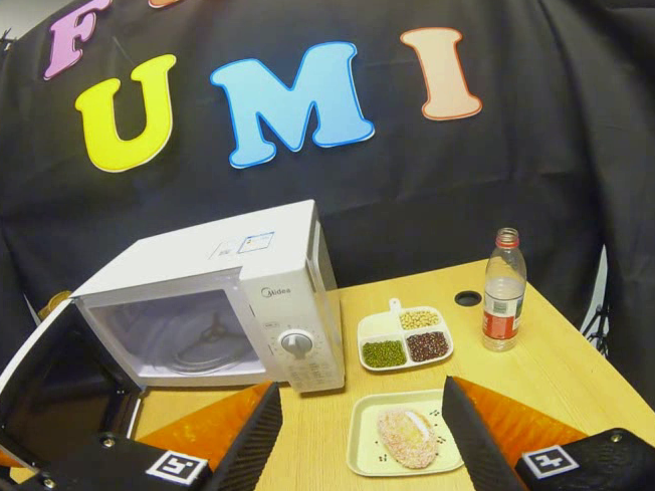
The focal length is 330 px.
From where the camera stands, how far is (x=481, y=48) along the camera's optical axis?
0.604 metres

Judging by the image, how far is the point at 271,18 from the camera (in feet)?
1.915

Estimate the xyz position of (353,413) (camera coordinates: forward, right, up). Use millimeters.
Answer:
(381, 30, -259)

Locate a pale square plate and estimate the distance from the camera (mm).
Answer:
(368,466), 305 mm

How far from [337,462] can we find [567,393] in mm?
337

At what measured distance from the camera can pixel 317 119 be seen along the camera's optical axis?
677mm

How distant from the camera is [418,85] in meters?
0.649

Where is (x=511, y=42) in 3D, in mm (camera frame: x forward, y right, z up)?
(572, 464, 615)

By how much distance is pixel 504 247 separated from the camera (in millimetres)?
372

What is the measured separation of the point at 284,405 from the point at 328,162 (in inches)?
22.35

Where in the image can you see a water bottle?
[503, 290]

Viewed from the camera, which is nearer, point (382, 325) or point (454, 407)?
point (454, 407)

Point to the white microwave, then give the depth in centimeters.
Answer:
[276,283], 35.5 centimeters

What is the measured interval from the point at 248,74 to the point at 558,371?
2.946ft

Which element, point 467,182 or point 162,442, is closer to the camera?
point 162,442

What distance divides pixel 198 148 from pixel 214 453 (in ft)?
2.429

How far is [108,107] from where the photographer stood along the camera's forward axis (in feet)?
2.012

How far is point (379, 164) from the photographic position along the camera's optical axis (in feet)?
2.333

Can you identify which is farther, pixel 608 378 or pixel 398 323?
pixel 398 323

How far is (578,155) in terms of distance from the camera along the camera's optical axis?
57.5 centimetres
